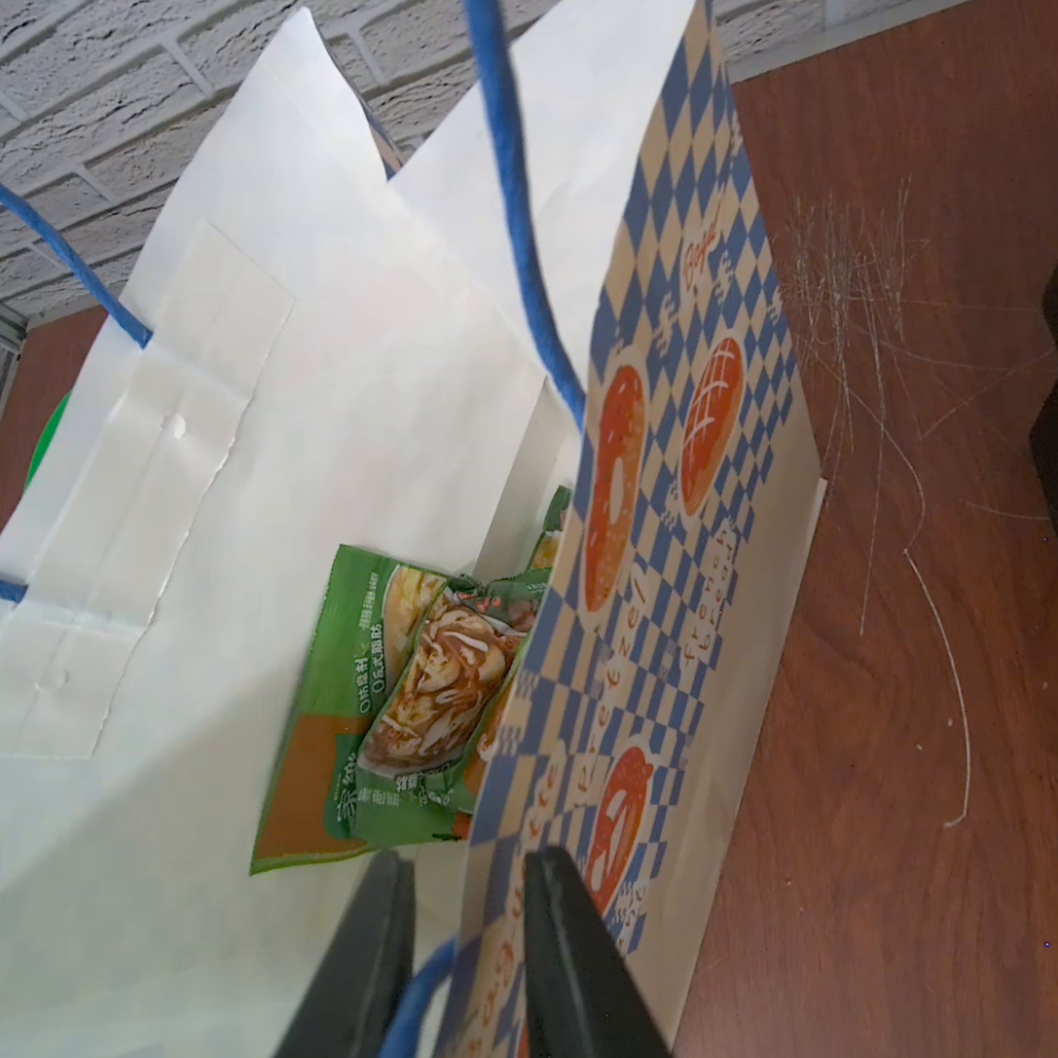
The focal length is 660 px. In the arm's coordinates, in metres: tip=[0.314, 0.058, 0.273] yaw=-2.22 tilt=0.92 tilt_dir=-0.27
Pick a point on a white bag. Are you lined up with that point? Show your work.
White bag: at (54, 930)
Spot straight below the gripper: (675, 835)
Gap right in the image ≈ -0.165 m
Gap up in the image ≈ -0.025 m
Image right, in the arm's axes = (cos(yaw), sin(yaw)) = (cos(-2.22), sin(-2.22)) = (-0.605, -0.797)
Image up, in the arm's axes = (-sin(yaw), cos(yaw)) = (0.797, -0.605)
Move = gap right × image right + gap up × image up = -0.165 × (-0.605, -0.797) + (-0.025) × (0.797, -0.605) = (0.080, 0.147) m
Goal = tip + move = (0.314, 0.058) + (0.080, 0.147) = (0.394, 0.205) m
Distance to move = √(0.080² + 0.147²) = 0.167 m
Lined up (within 0.02 m)? 0.167 ≥ 0.02, so no
